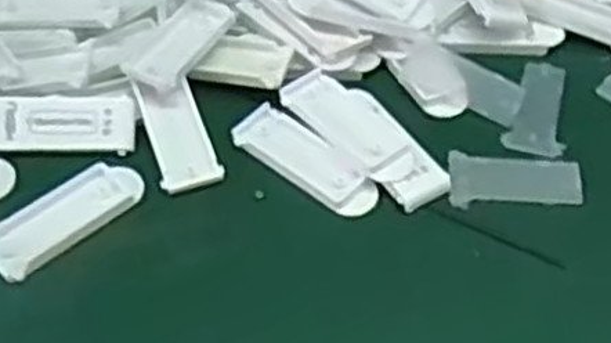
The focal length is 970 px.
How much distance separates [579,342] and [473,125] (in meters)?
0.09

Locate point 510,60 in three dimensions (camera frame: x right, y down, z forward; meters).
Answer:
(0.084, -0.046, 0.397)

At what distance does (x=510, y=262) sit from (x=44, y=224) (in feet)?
0.52

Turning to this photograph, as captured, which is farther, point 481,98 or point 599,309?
point 481,98

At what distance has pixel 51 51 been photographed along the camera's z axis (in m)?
0.37

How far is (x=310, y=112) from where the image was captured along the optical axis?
1.193 feet

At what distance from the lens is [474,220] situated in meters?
0.34

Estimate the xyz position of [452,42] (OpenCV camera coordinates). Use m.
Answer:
(0.060, -0.053, 0.394)

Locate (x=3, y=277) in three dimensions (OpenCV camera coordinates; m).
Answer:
(-0.097, 0.034, 0.319)

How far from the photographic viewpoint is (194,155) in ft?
1.15

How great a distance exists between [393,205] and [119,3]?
134 mm

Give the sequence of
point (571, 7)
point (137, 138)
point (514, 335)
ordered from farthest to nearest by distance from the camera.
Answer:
point (571, 7) → point (137, 138) → point (514, 335)

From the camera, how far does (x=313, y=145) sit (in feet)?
1.17

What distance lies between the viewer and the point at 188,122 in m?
0.36

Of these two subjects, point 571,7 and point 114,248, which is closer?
point 114,248

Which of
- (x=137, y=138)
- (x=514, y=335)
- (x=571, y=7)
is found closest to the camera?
(x=514, y=335)

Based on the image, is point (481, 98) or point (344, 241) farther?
point (481, 98)

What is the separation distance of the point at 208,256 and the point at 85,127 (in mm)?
68

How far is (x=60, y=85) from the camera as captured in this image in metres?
0.36

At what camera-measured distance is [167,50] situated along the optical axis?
368 mm

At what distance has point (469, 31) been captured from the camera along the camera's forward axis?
1.301 feet

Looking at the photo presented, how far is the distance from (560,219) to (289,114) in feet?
0.35
